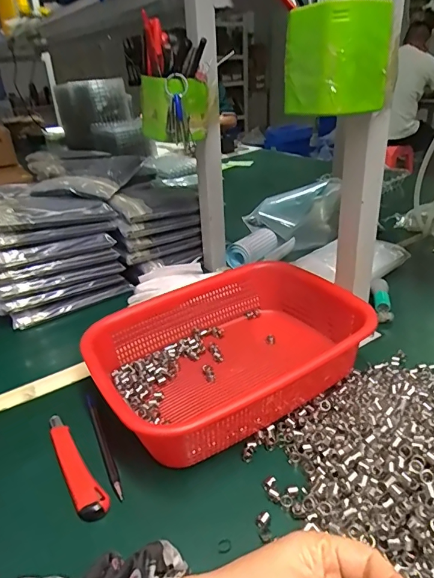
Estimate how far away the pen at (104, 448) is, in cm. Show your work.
Edges: (87, 395), (122, 501)
True size parallel to the image plane ≈ 10.9 cm
Apparent size = √((122 - 87)² + (501 - 395)²) = 112 px
Focal length ≈ 430 px
Distance from the camera = focal length × true size / apparent size = 430 × 10.9 / 112 = 41.8 cm
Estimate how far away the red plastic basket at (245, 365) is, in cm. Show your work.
Edges: (122, 424), (367, 302)
True size parallel to the image plane ≈ 30.4 cm
Apparent size = √((367 - 122)² + (424 - 302)²) = 274 px
Distance from the camera = focal length × true size / apparent size = 430 × 30.4 / 274 = 47.7 cm
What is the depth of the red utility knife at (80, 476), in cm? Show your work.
Edges: (50, 418), (106, 513)
True size parallel to the image plane ≈ 10.2 cm
Apparent size = √((106 - 50)² + (513 - 418)²) = 110 px
Distance from the camera = focal length × true size / apparent size = 430 × 10.2 / 110 = 39.9 cm
